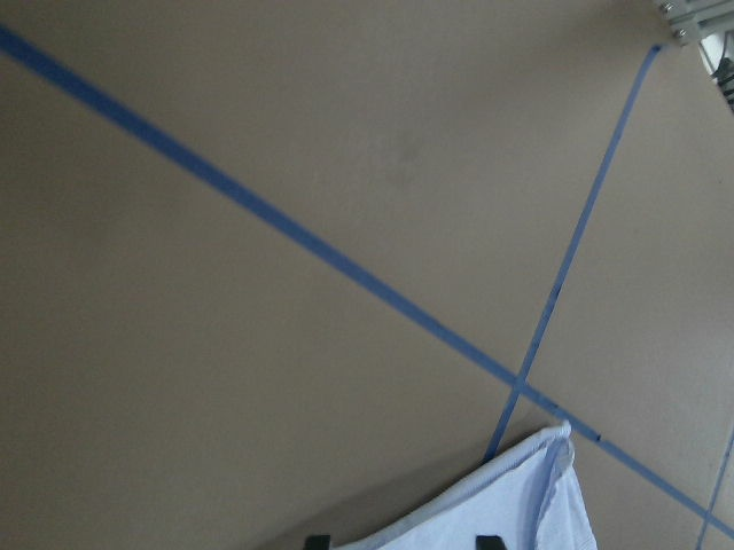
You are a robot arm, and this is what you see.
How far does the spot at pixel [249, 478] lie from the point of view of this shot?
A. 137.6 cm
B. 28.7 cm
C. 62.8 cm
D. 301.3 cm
B.

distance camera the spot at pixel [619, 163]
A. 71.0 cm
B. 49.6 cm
B.

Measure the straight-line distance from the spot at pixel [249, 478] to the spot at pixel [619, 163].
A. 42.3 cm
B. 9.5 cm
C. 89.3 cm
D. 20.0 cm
A.

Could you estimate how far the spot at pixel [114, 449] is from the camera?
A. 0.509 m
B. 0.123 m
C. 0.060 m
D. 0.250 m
D.

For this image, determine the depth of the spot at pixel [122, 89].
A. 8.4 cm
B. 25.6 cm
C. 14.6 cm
B.

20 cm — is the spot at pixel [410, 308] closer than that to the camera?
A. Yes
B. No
B.

